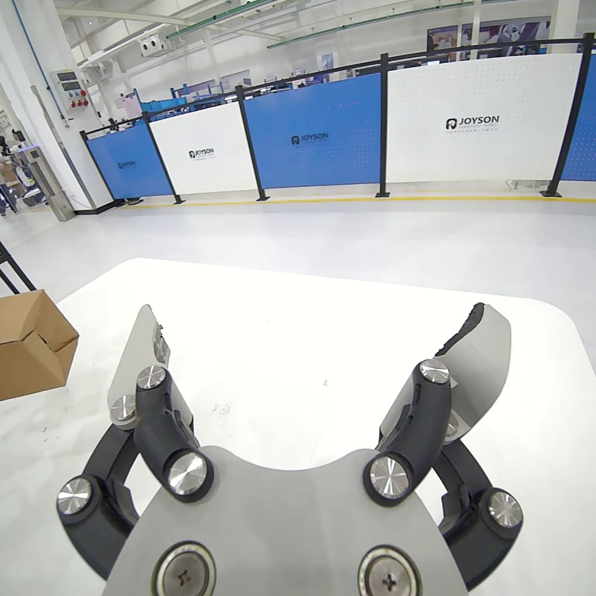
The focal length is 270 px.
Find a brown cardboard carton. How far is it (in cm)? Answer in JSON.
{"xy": [15, 346], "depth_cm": 25.2}
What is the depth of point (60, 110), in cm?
342.7
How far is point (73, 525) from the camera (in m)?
0.062
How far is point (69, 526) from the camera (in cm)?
6.2
